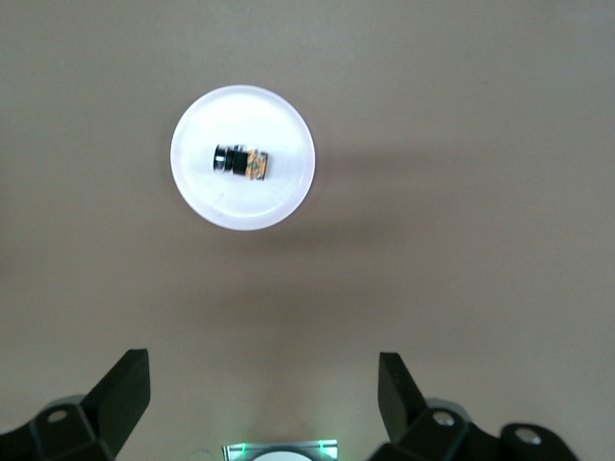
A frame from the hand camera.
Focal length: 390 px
**Question:** Operator here: in the gripper camera, should I jog up or down to aim at the shallow white round plate near (251, 117)? Return JSON.
**Answer:** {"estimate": "up"}

**Question:** From the fingertips, how far forward (along the gripper axis) is the shallow white round plate near (251, 117) in m? Return JSON.
**Answer:** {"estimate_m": 0.353}

**Question:** Would you say the shallow white round plate near (251, 117) is left or right of the gripper? Return JSON.
**Answer:** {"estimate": "left"}

